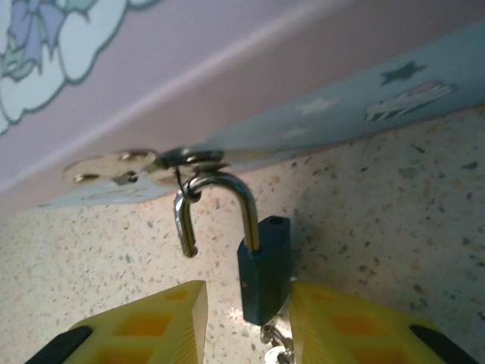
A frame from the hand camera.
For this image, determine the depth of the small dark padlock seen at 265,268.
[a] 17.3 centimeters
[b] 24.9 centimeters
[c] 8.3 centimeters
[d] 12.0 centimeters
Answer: [c] 8.3 centimeters
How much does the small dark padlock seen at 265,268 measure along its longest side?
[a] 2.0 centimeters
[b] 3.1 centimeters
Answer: [b] 3.1 centimeters
